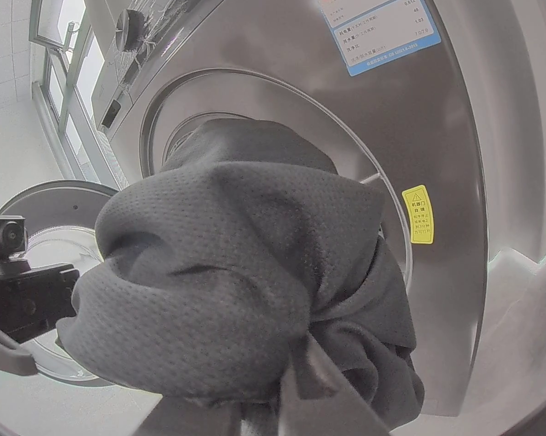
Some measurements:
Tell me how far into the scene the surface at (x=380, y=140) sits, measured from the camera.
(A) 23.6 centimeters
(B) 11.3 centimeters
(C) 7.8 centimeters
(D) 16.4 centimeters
(D)
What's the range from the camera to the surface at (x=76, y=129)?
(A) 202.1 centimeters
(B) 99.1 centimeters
(A)
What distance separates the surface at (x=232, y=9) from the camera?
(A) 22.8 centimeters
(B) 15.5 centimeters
(B)
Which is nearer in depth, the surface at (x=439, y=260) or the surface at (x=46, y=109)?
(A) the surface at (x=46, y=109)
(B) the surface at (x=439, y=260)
(B)
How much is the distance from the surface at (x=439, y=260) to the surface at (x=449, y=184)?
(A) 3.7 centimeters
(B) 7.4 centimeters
(B)
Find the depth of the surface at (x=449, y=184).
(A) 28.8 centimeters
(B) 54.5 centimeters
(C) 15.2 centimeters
(C)
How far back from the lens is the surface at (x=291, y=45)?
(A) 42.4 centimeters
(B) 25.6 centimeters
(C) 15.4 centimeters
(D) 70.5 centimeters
(C)
